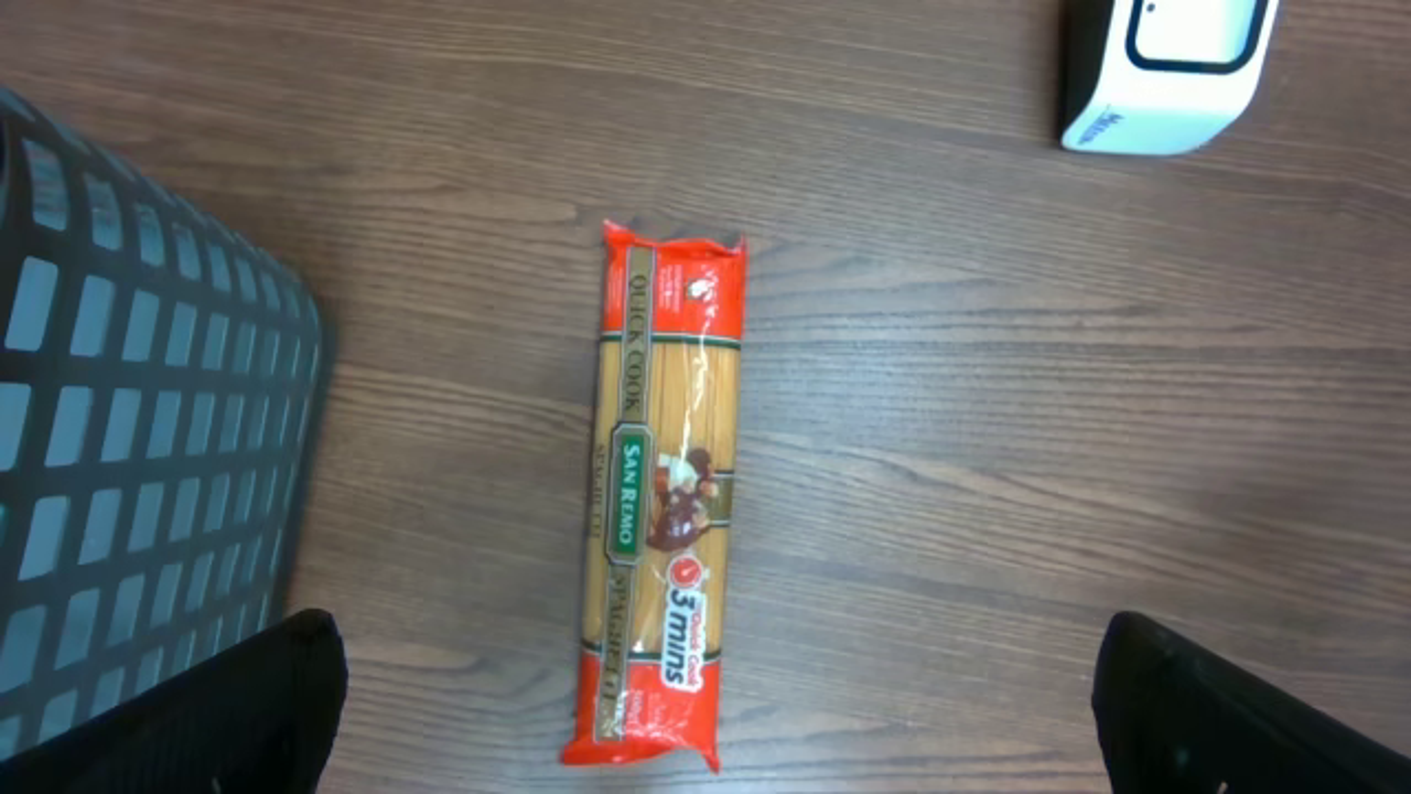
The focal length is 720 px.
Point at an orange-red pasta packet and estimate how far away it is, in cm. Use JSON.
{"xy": [673, 307], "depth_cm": 41.8}
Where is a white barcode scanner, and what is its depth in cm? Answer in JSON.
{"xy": [1162, 54], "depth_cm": 39.0}
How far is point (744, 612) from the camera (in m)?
0.441
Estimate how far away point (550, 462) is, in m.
0.443
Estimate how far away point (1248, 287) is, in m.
0.454
